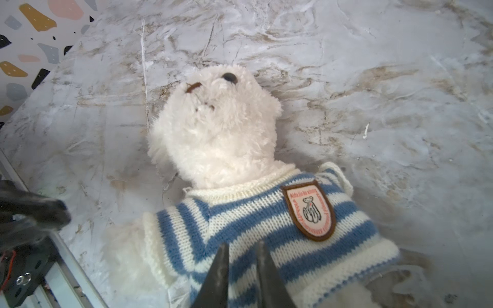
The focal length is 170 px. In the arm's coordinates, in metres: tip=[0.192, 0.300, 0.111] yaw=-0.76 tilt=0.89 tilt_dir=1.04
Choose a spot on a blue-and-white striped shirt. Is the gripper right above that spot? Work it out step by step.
Blue-and-white striped shirt: pixel (240, 213)
Spot straight below the gripper: (245, 248)
Error right in the picture ≈ -0.003 m
Error up in the picture ≈ 0.019 m
Picture right, in the arm's axes = (cos(yaw), sin(yaw)) = (cos(-0.76), sin(-0.76)) = (0.725, -0.689)
Picture up, in the arm's axes = (-sin(yaw), cos(yaw)) = (0.689, 0.725)
Move = error right × picture right + error up × picture up = -0.003 × (0.725, -0.689) + 0.019 × (0.689, 0.725) = (0.011, 0.016) m
New position = tip + move = (0.192, 0.300) + (0.011, 0.016) = (0.203, 0.316) m
Length of the move = √(0.011² + 0.016²) = 0.019 m
Lined up (within 0.02 m)? 0.019 < 0.02, so yes
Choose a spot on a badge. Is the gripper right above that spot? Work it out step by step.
Badge: pixel (309, 211)
Spot straight below the gripper: (245, 248)
Error right in the picture ≈ 0.040 m
Error up in the picture ≈ 0.020 m
Picture right, in the arm's axes = (cos(yaw), sin(yaw)) = (cos(-0.76), sin(-0.76)) = (0.725, -0.689)
Picture up, in the arm's axes = (-sin(yaw), cos(yaw)) = (0.689, 0.725)
Move = error right × picture right + error up × picture up = 0.040 × (0.725, -0.689) + 0.020 × (0.689, 0.725) = (0.043, -0.013) m
New position = tip + move = (0.192, 0.300) + (0.043, -0.013) = (0.235, 0.287) m
Length of the move = √(0.043² + (-0.013)²) = 0.045 m
Lined up (within 0.02 m)? 0.045 ≥ 0.02, so no
